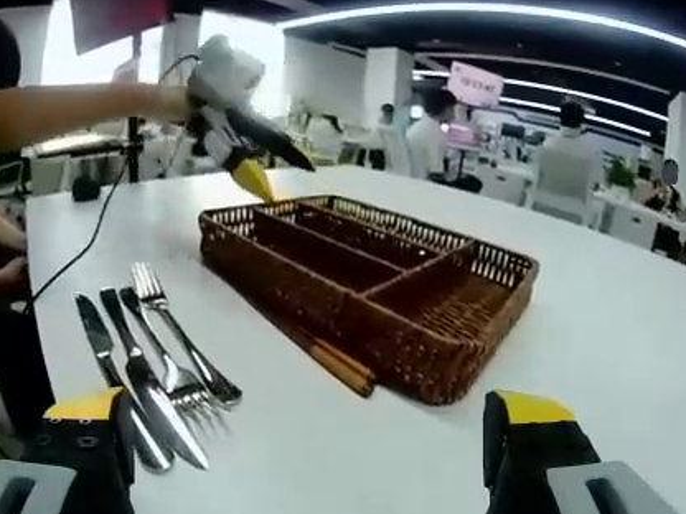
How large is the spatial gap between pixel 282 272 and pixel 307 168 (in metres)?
0.197

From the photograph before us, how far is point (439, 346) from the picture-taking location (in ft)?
0.701

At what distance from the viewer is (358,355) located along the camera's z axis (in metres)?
0.257

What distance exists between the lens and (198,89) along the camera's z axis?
0.333 meters

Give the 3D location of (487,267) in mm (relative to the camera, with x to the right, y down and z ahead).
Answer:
(188, 14, 427)

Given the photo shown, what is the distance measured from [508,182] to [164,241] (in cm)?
267.3

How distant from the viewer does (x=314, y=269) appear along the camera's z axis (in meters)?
0.396

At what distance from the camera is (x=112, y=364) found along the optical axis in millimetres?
204

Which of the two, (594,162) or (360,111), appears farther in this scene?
(360,111)

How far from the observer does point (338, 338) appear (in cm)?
26.9

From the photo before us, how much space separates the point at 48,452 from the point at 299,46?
17.306 feet

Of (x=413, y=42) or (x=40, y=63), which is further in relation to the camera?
(x=413, y=42)

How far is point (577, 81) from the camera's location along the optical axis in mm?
3806

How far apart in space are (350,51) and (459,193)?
491.9cm

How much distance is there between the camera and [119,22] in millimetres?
646

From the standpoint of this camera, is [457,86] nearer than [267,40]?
Yes

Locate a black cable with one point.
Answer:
[94, 236]

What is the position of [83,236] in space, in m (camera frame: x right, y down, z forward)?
(-0.382, -0.029, 0.413)
